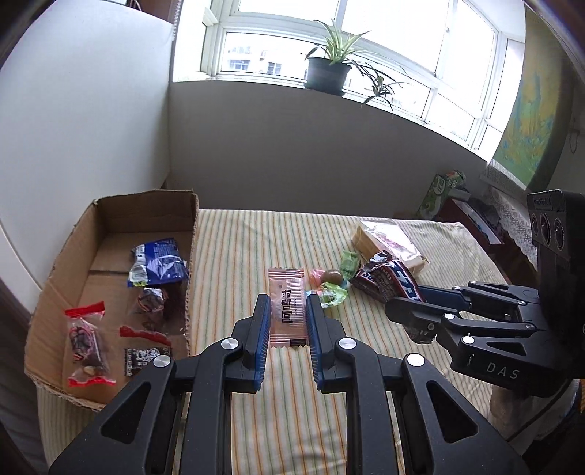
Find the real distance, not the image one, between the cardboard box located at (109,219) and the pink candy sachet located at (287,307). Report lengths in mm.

300 millimetres

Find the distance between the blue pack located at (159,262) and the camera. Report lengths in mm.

212 millimetres

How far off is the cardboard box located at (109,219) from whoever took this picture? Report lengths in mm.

252 millimetres

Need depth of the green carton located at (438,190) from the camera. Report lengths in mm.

847 millimetres

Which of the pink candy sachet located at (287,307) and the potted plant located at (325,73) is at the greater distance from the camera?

the potted plant

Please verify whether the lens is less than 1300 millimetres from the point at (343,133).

yes

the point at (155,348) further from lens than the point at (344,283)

no

